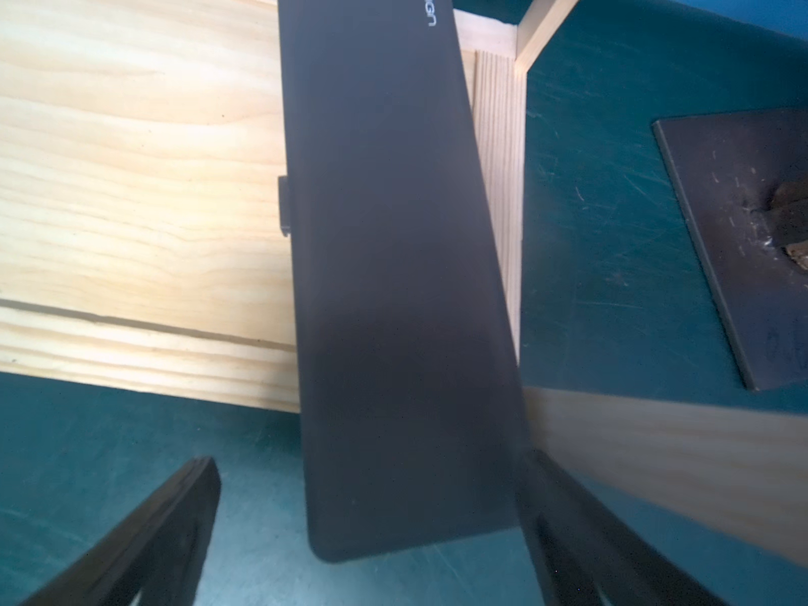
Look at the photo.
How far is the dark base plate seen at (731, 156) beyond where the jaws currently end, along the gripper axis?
15.2 centimeters in the pointing direction.

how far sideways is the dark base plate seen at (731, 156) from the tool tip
That's 22.0 centimeters right.

